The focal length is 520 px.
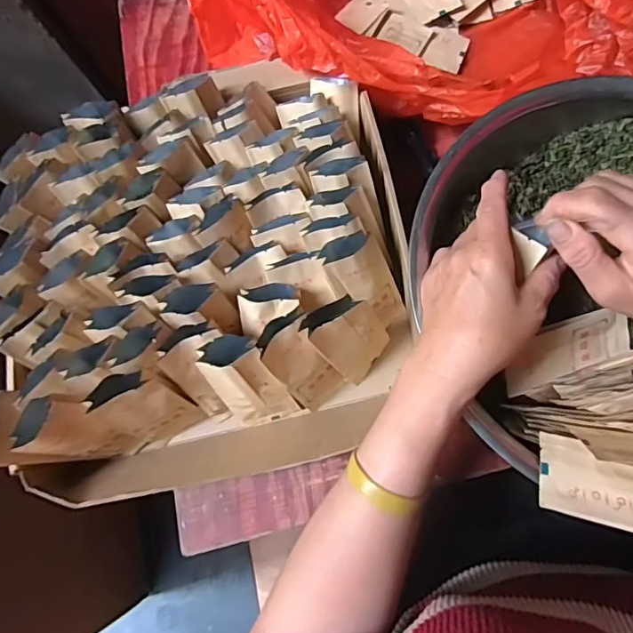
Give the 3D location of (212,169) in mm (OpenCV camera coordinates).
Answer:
(-93, -135, 469)

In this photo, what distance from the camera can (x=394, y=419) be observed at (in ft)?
1.16

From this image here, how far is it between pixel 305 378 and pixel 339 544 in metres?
0.13

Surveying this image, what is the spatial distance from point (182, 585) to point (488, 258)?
860 millimetres

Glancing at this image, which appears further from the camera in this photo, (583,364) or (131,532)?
(131,532)

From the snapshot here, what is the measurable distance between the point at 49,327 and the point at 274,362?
180 mm

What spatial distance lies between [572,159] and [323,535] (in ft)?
1.23

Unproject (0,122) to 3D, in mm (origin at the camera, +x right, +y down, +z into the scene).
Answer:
(-464, -291, 786)

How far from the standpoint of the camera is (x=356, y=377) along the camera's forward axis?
1.551 feet

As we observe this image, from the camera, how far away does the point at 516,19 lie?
0.53 meters

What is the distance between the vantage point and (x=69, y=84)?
0.73 m

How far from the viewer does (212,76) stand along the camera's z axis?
475 millimetres

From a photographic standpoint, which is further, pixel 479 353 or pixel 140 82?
pixel 140 82

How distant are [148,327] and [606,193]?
337 millimetres

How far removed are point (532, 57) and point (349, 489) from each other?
0.47 meters

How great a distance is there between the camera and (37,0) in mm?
619

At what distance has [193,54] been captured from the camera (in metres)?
0.59

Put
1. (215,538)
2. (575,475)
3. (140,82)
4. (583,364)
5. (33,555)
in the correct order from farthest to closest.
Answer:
(33,555) → (140,82) → (215,538) → (583,364) → (575,475)

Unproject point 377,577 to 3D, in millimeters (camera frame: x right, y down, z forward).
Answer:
(40, 161, 358)

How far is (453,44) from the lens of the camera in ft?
1.72

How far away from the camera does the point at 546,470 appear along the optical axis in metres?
0.36

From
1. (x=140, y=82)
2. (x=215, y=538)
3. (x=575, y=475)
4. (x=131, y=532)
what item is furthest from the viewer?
(x=131, y=532)
